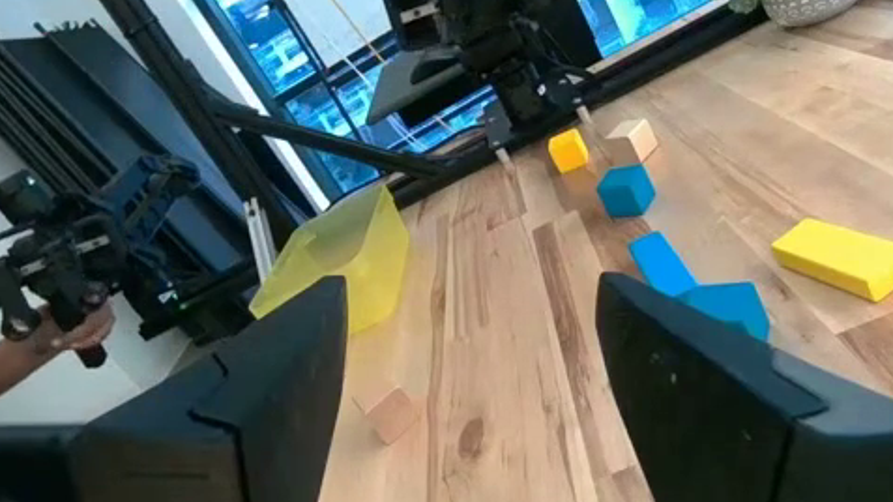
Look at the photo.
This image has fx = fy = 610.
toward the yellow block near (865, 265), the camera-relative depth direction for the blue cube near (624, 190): closer
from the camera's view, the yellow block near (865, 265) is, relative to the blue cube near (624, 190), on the right.
